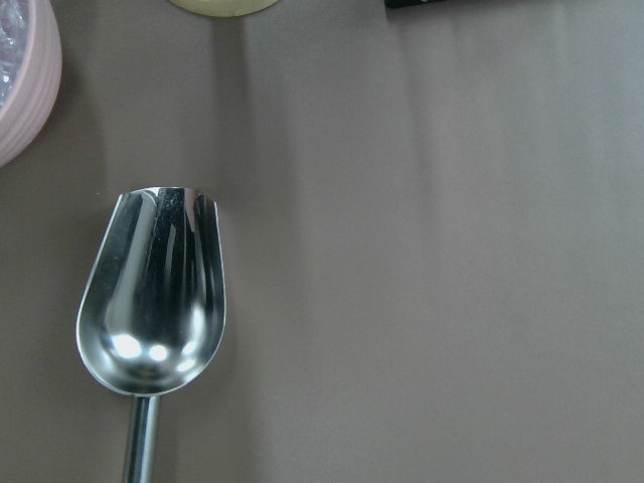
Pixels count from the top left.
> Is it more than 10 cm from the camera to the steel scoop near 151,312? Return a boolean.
True
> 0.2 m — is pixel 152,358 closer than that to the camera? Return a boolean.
False
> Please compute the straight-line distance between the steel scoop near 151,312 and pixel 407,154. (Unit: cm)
22.1 cm
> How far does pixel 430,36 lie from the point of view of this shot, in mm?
370 mm
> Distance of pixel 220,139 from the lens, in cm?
36.2 cm
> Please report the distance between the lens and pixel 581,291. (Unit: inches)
14.2 in
